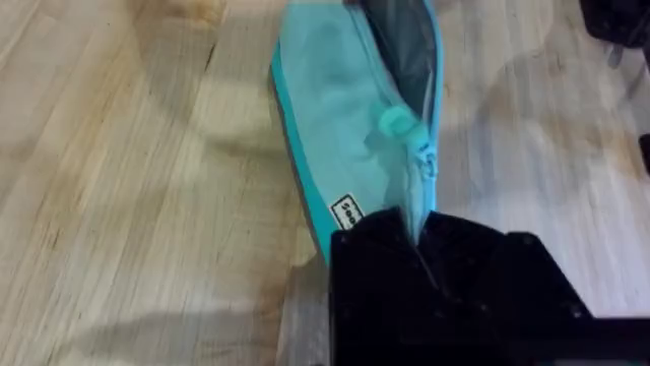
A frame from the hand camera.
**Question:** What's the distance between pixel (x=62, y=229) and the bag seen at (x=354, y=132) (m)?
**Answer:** 0.193 metres.

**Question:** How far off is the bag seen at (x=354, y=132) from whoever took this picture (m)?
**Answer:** 0.189 metres.

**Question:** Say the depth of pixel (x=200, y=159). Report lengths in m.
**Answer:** 0.268 metres.

